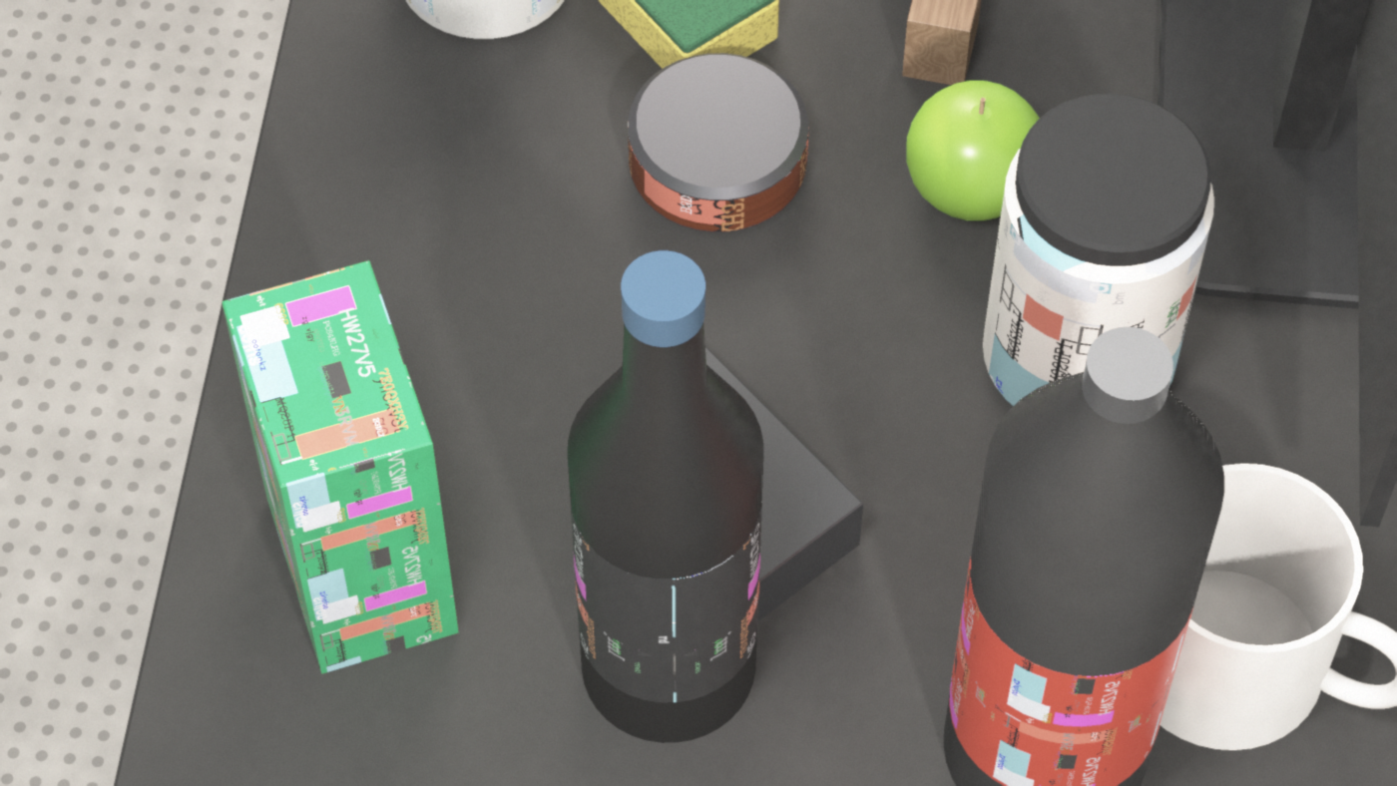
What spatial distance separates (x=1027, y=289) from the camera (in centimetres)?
138.5

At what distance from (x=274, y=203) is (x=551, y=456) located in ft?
0.632

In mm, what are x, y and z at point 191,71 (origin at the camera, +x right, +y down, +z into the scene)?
(-411, -261, 2614)

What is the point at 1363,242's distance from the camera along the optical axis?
139.9 cm

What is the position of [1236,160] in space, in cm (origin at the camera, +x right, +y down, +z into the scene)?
(25.6, -11.1, 153.0)

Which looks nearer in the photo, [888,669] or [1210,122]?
[888,669]

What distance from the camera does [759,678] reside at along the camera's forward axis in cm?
139.9

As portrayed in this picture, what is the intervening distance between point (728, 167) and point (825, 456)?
0.146 metres

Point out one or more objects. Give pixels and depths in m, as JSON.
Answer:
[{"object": "block", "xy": [940, 39], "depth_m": 1.536}, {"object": "can", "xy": [717, 142], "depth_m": 1.504}]

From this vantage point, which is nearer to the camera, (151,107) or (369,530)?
(369,530)

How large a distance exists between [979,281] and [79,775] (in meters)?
1.024

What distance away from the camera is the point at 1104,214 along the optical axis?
134.5 centimetres

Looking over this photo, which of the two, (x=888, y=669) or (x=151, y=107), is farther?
(x=151, y=107)

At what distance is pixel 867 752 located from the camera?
4.531 feet

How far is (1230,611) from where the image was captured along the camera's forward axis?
4.631 feet

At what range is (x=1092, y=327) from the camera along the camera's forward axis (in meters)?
1.382

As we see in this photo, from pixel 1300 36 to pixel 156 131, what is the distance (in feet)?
4.342

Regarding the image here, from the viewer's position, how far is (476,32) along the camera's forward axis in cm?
156.7
